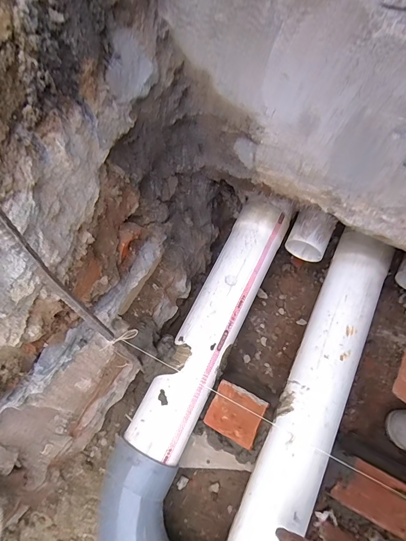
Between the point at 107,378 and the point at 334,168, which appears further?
the point at 107,378

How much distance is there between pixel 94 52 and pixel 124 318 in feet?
1.555

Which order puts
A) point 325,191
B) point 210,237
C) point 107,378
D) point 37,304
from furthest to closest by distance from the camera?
point 210,237, point 107,378, point 325,191, point 37,304

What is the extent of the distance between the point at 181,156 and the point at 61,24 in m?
0.324

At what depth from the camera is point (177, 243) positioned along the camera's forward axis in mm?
756

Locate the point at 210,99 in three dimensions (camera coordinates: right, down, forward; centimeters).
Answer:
(1.2, -27.1, 52.3)

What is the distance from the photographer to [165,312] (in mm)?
769

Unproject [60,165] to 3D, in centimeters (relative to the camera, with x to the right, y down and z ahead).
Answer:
(-16.1, -11.9, 37.3)

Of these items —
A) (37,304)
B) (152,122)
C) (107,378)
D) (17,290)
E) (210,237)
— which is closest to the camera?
(17,290)

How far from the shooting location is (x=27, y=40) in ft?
0.960

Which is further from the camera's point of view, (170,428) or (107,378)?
(107,378)

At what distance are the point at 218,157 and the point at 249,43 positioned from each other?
0.224 m

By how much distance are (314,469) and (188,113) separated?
0.644m

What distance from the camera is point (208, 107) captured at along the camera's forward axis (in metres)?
0.538

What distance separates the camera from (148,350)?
0.675 m

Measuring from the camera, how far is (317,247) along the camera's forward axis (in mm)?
746

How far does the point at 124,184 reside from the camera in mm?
511

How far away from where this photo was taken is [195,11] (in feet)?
1.371

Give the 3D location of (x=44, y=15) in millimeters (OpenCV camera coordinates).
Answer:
(-142, -228, 295)

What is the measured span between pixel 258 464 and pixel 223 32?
68.4cm

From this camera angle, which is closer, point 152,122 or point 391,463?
point 152,122

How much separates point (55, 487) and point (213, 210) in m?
0.703

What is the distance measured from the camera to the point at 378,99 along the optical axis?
406 mm
